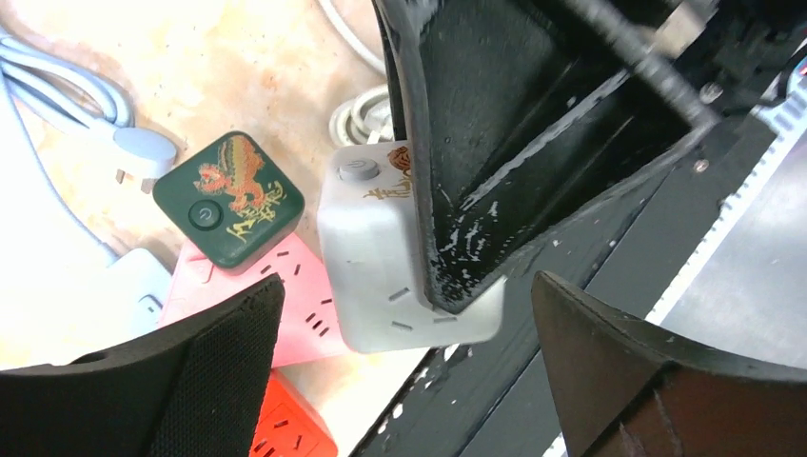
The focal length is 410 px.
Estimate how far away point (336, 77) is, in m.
0.292
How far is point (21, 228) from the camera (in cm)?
28.2
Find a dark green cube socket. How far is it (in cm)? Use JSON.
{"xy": [227, 197], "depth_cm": 20.5}
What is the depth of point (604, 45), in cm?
7.5
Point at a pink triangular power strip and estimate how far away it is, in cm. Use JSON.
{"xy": [203, 285], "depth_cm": 24.5}
